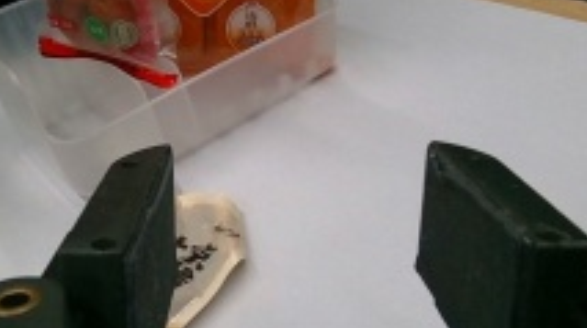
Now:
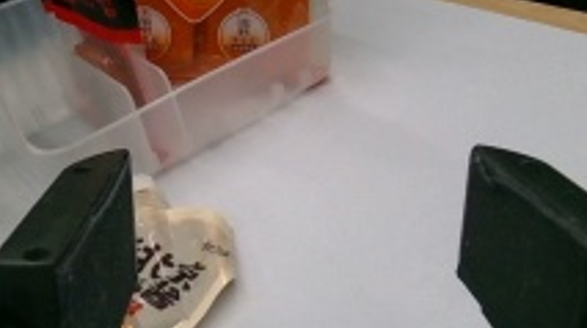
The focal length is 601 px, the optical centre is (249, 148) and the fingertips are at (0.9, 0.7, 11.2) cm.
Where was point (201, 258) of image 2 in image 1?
[212, 240]
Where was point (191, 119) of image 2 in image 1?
[201, 110]
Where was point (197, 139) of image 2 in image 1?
[207, 128]
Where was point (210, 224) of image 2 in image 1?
[222, 208]
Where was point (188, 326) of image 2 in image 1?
[201, 303]
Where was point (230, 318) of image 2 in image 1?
[240, 295]
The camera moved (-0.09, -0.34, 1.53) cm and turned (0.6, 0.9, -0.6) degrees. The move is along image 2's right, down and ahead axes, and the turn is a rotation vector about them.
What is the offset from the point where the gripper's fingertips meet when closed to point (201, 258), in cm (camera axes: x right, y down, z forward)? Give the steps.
In image 1: (212, 240)
Lens distortion: small
Without the rotation = (212, 240) rotated by (-0.6, -0.9, 0.6) degrees = (201, 246)
Disparity in y = 246 - 258 = -12 px
Pixels from centre = 246 - 148 = 98 px
Depth = (focal length * move down - pixels from centre * move ahead) / disparity = (601 * (-0.34) - 98 * 1.53) / (-12) = (-204.34 - 149.94) / (-12) = -354.28 / (-12) = 29.5 cm
Right of the camera = (x - centre x) * depth / focal length = (201 - 249) * 29.5 / 601 = -2.4 cm
Down from the camera = (y - centre y) * depth / focal length = (258 - 148) * 29.5 / 601 = 5.4 cm
From the fingertips = (right, down, depth) - fingertips = (-2.4, 5.4, 29.5) - (0.9, 0.7, 11.2) = (-3.3, 4.7, 18.3) cm
Between the fingers? no
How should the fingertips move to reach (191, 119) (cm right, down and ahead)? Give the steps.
In image 1: (201, 110)
Lens distortion: small
Without the rotation = (201, 110) rotated by (-0.6, -0.9, 0.6) degrees = (192, 116)
Disparity in y = 116 - 119 = -3 px, too small to triangulate
Depth ~ 35.9 cm
Right of the camera = (x - centre x) * depth / focal length = (191 - 249) * 35.9 / 601 = -3.5 cm
Down from the camera = (y - centre y) * depth / focal length = (119 - 148) * 35.9 / 601 = -1.7 cm
From the fingertips = (right, down, depth) - fingertips = (-3.5, -1.7, 35.9) - (0.9, 0.7, 11.2) = (-4.4, -2.4, 24.7) cm
Between the fingers? no
